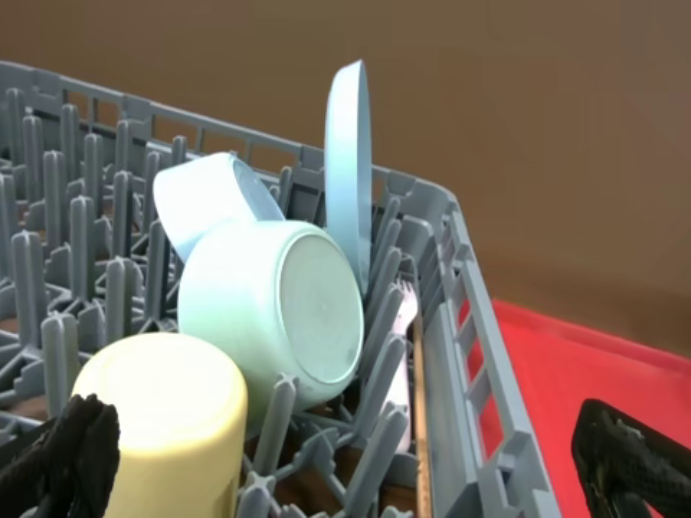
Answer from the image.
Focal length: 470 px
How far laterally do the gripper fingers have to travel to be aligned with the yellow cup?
left: 6.3 centimeters
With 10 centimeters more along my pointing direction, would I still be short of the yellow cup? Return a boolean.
false
